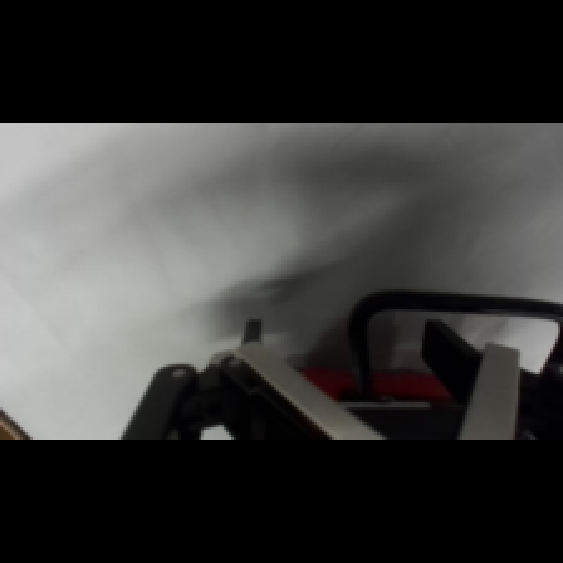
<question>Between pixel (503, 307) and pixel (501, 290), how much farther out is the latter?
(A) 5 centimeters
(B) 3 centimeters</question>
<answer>A</answer>
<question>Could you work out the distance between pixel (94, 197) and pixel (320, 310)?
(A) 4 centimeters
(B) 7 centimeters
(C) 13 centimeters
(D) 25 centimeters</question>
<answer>C</answer>
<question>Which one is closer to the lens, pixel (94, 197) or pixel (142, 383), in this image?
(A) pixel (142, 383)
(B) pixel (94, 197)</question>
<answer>B</answer>
